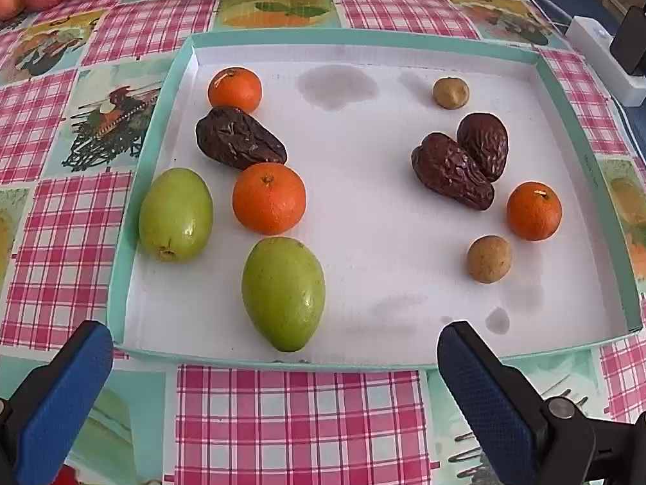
After rotating the image 360 degrees, is the small brown fruit at (490, 256) on the right or left of the large orange mandarin at (268, 198)?
Answer:
right
Copying the photo's arrangement of the small brown fruit at (490, 256) and the large orange mandarin at (268, 198) onto a shelf, which side would the small brown fruit at (490, 256) occupy, right or left?
Answer:
right
Reading the picture upward from its lower edge, which comes last, the green fruit at (282, 276) or the large orange mandarin at (268, 198)?
Answer:
the large orange mandarin
